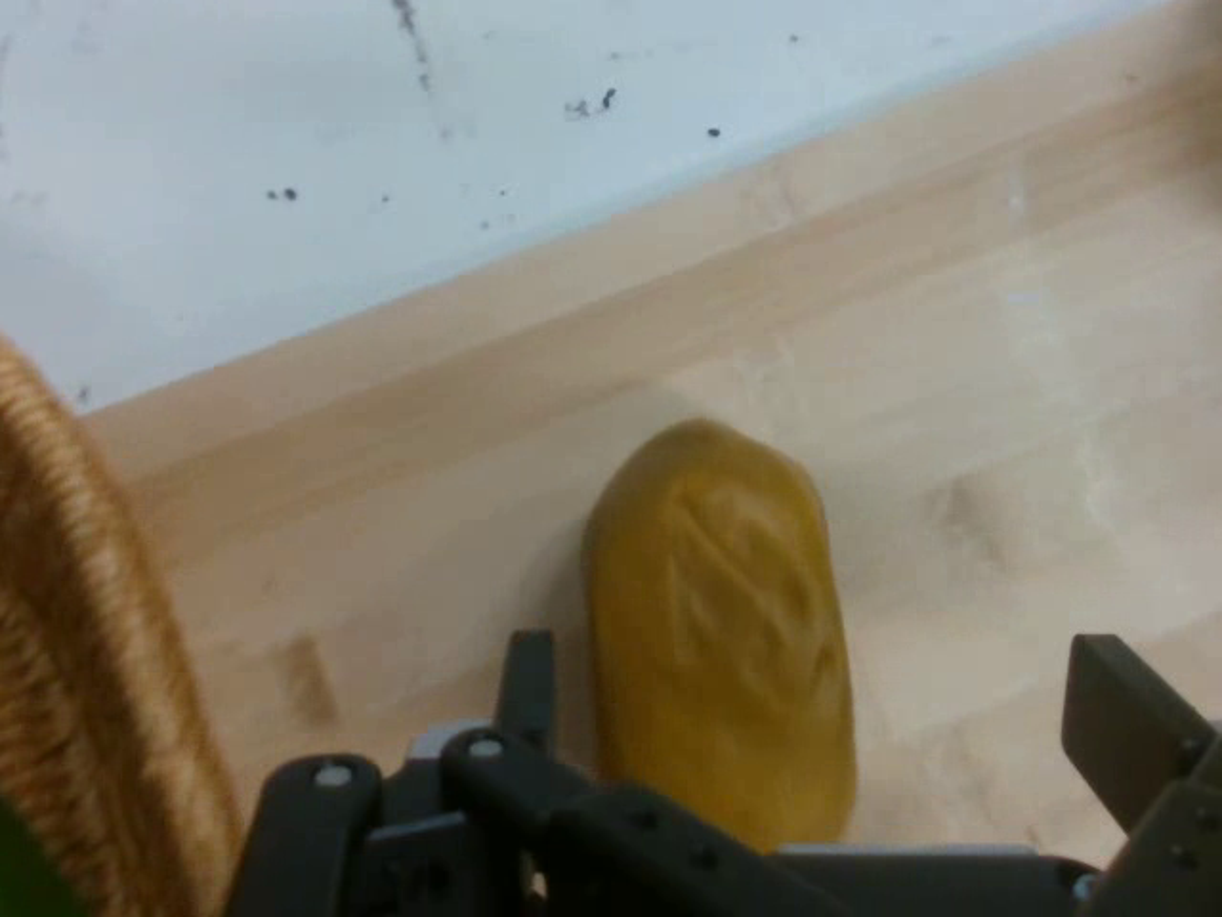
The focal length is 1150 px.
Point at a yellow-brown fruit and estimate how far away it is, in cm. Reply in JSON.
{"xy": [722, 692], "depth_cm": 20.4}
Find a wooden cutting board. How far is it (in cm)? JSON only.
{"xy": [951, 300], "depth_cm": 28.5}
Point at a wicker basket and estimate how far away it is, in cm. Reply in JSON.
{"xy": [86, 581], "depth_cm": 18.6}
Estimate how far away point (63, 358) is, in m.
0.301
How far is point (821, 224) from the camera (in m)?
0.292
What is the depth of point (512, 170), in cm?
31.1
